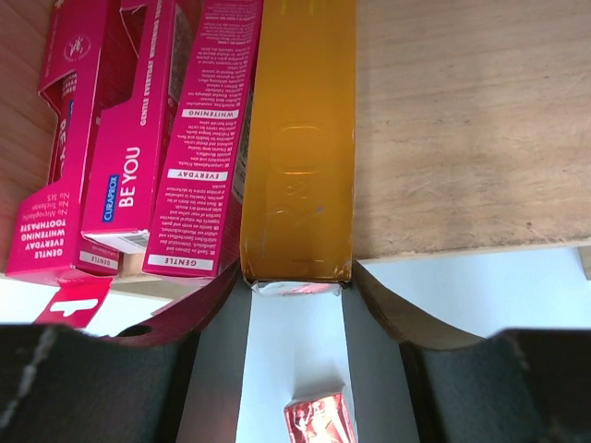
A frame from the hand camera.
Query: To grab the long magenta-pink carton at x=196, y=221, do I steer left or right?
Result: left
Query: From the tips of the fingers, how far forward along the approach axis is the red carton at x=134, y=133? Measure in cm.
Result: 5.3
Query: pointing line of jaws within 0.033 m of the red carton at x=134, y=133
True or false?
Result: False
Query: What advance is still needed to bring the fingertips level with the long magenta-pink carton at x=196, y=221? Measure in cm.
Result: 1.1
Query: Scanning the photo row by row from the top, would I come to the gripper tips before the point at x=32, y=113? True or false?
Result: False
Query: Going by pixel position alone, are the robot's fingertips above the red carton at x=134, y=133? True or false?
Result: False
